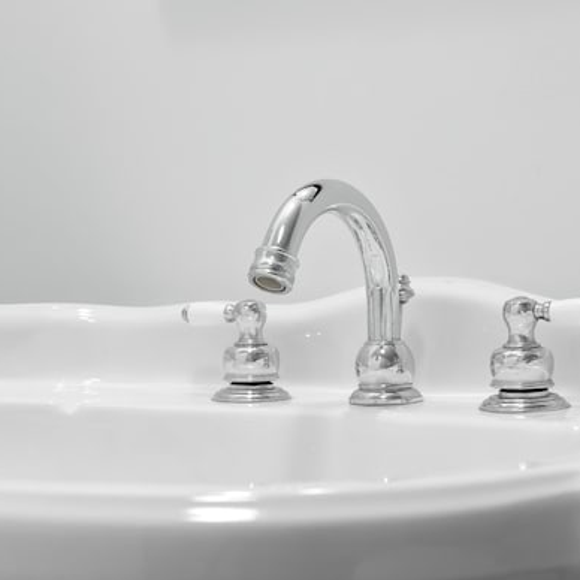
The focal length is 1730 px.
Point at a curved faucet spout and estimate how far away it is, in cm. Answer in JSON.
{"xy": [377, 272], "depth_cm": 116.3}
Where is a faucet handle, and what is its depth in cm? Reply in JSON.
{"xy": [531, 356], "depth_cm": 110.9}
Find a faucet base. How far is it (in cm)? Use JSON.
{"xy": [523, 402], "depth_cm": 110.6}
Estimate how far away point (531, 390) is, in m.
1.11
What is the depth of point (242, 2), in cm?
138.0
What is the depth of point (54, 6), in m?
1.49
